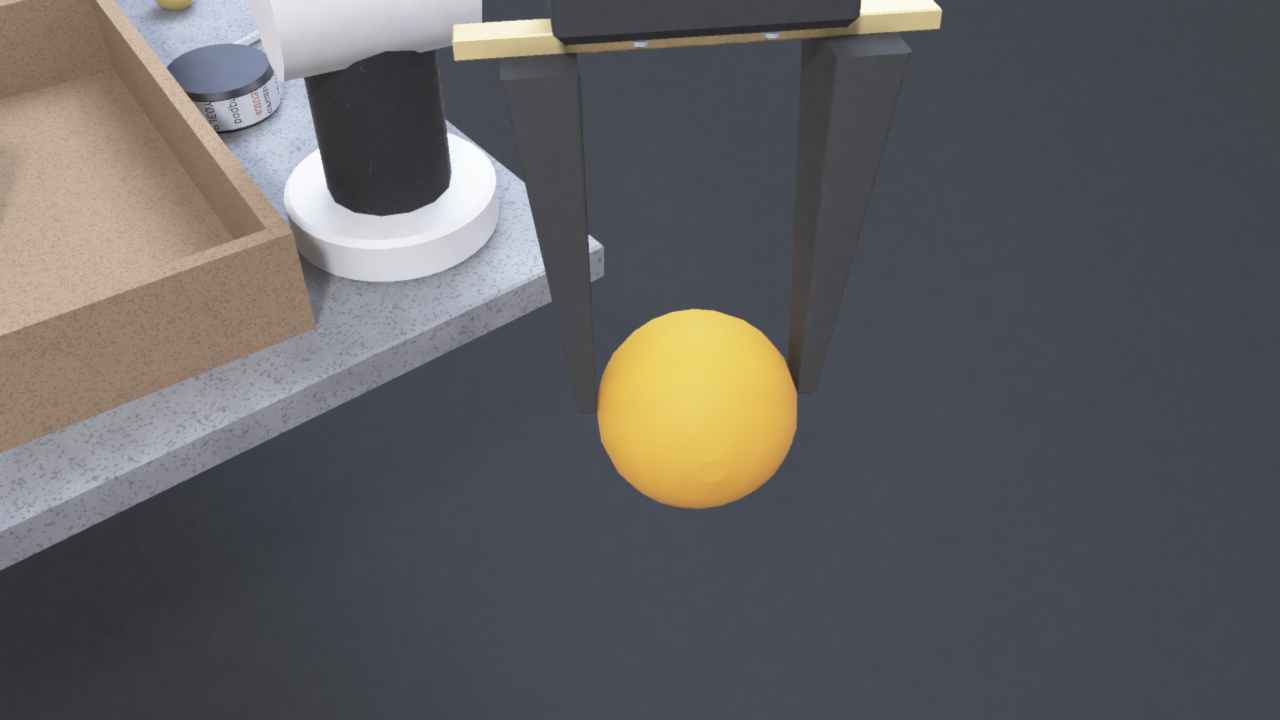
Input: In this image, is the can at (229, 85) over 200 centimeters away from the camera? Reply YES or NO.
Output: NO
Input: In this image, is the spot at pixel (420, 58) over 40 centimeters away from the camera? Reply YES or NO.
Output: YES
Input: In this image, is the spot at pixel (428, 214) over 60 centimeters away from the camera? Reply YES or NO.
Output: YES
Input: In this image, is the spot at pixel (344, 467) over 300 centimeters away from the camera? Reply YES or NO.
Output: NO
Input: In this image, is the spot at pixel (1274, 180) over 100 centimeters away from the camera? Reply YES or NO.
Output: YES
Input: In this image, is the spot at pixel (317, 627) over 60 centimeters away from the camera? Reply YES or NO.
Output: YES
